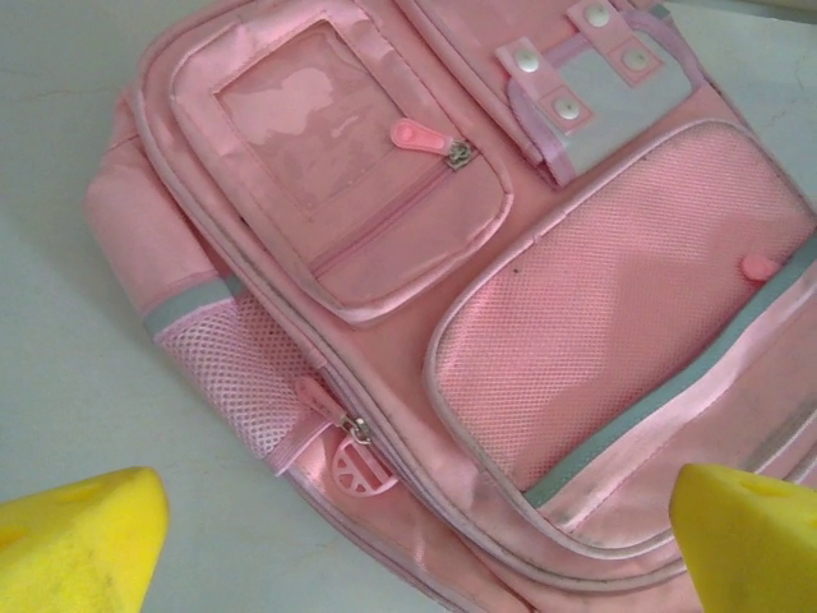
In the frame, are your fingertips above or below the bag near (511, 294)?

Below.

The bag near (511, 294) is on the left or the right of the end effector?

Right.

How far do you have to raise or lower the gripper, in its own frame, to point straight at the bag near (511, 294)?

Down 2.2cm.

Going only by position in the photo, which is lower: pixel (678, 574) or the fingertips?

Pixel (678, 574).

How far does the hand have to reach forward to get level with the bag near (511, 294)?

Approximately 13.8cm.

